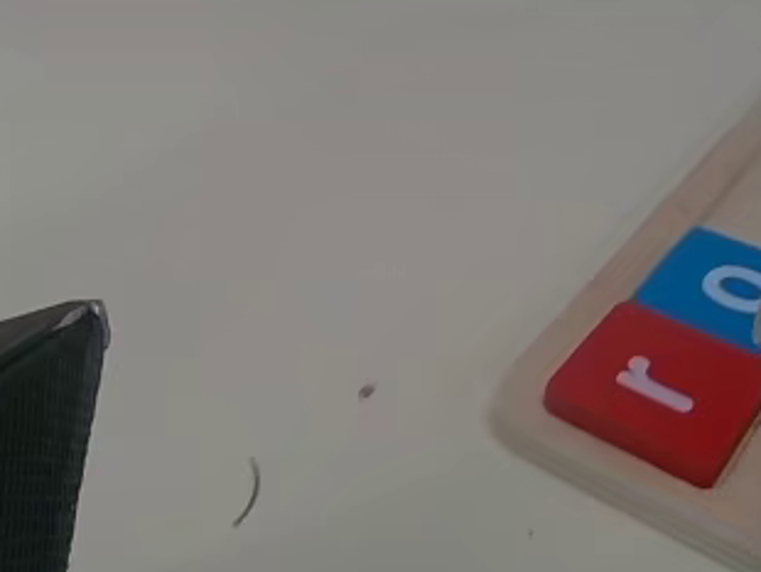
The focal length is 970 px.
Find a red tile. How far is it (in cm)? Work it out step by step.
Location: (661, 389)
Edge pixels: (580, 347), (747, 431)
Apparent span = √((747 - 580)² + (431 - 347)²) = 187 px
Physical span ≈ 3.1 cm
Depth = focal length · physical span / apparent span = 970 · 3.1 / 187 = 16.1 cm
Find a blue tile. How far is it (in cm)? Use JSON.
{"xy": [715, 278], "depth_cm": 18.8}
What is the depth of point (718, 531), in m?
0.147
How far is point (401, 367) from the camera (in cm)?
18.4
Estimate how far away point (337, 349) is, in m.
0.189
